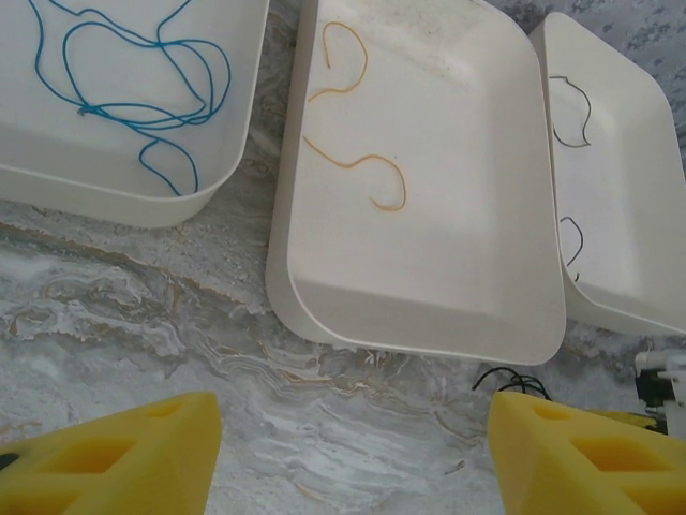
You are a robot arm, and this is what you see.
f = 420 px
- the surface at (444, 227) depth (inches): 16.5
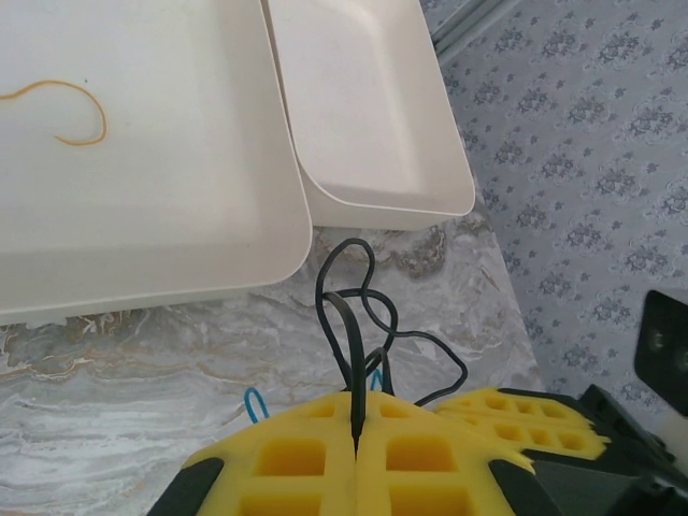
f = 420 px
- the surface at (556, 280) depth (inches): 26.0
